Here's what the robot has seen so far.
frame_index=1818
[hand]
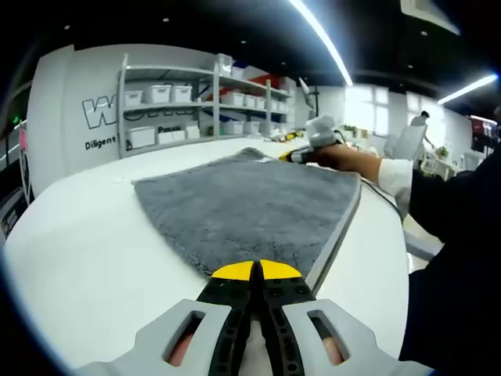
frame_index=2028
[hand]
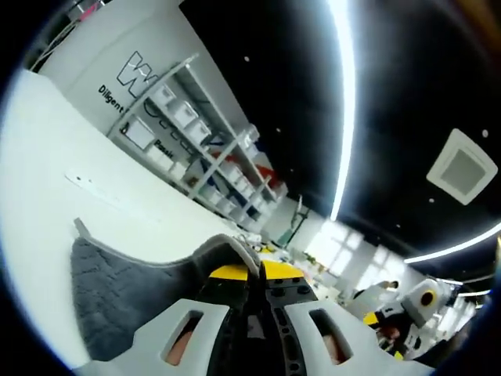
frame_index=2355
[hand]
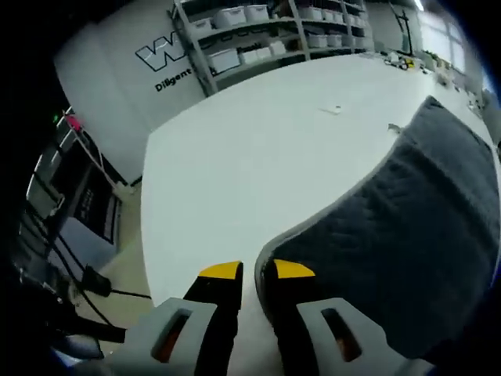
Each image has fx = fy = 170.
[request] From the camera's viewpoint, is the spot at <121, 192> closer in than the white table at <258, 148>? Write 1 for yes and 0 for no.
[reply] 0
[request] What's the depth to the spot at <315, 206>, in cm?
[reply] About 19.1 cm
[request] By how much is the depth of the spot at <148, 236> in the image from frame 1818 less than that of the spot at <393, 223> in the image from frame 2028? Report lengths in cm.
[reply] 344.5 cm
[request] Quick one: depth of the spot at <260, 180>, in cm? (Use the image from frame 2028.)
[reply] About 380.9 cm
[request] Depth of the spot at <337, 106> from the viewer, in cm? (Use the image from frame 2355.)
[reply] About 32.7 cm
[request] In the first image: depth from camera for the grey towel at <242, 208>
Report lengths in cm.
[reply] About 20.7 cm
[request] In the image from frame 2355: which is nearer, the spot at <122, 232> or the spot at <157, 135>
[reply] The spot at <157, 135>
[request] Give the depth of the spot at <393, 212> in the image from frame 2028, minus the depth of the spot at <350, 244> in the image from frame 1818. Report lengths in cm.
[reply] 318.9 cm
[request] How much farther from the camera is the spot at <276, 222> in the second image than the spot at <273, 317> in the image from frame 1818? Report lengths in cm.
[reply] 550.4 cm
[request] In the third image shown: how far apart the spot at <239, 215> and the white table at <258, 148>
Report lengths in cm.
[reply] About 13.5 cm
